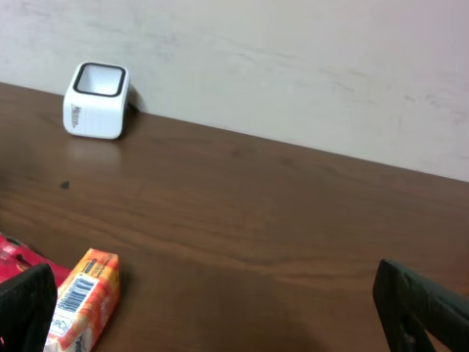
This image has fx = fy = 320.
The Euclidean distance from the gripper fingertips to the package at x=90, y=287 is 150 millimetres.
